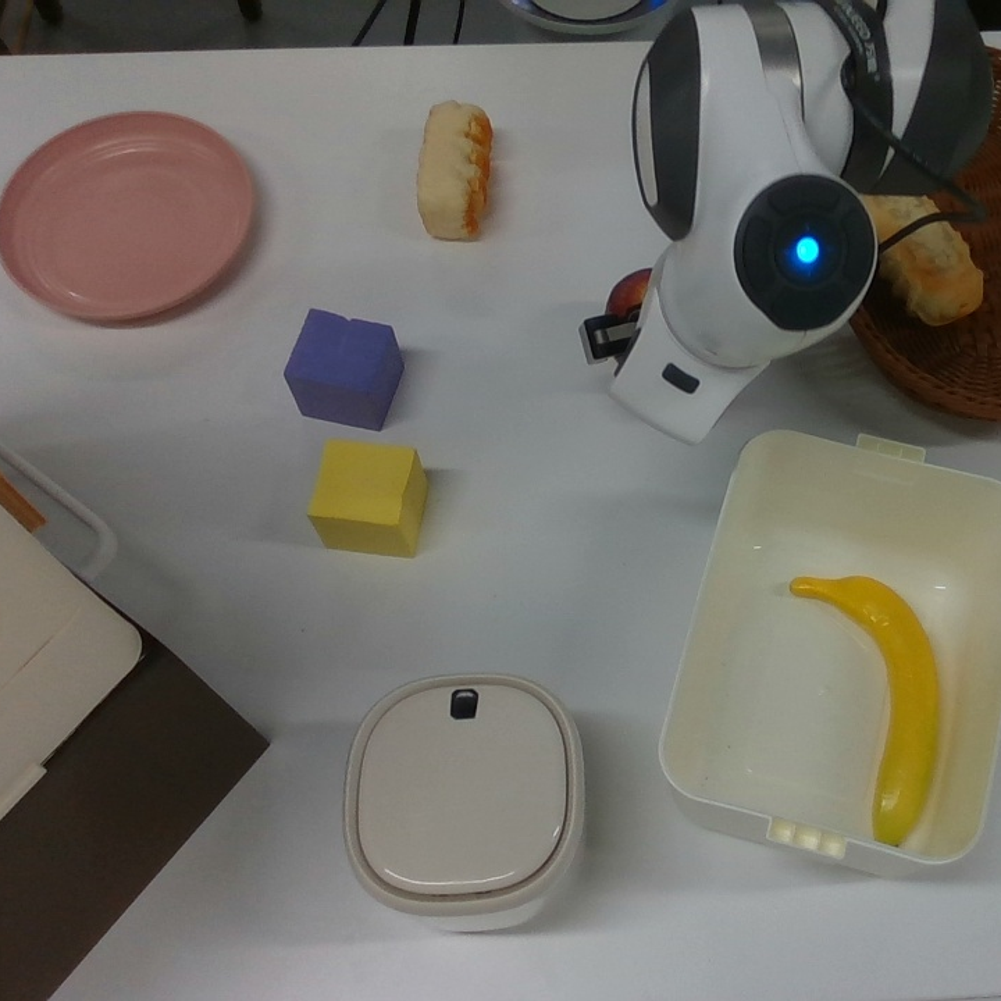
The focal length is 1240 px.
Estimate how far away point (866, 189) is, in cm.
65.3
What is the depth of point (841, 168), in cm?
62.5
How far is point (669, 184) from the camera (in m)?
0.609
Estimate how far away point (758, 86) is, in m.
0.589
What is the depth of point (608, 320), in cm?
81.4
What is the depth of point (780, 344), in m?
0.597
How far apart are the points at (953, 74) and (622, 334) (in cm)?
27.8
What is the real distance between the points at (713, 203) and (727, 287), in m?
0.043
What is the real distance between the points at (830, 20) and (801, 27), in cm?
1.7
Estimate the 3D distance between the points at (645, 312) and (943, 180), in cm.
17.7
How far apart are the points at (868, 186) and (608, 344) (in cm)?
22.4
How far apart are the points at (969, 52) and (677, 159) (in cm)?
15.4
